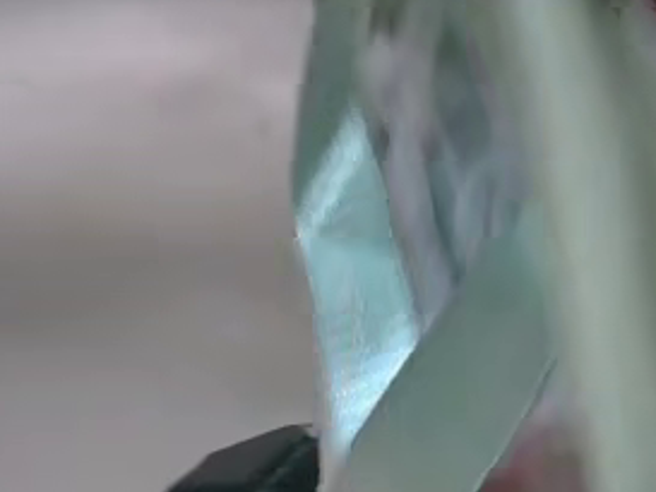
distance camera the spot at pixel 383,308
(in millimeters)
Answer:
About 223 mm
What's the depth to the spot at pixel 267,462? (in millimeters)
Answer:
About 86 mm
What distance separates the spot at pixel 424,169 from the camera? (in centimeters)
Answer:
About 22.3 cm
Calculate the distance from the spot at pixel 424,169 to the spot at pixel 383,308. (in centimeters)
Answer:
About 3.4 cm
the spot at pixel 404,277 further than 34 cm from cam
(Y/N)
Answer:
N
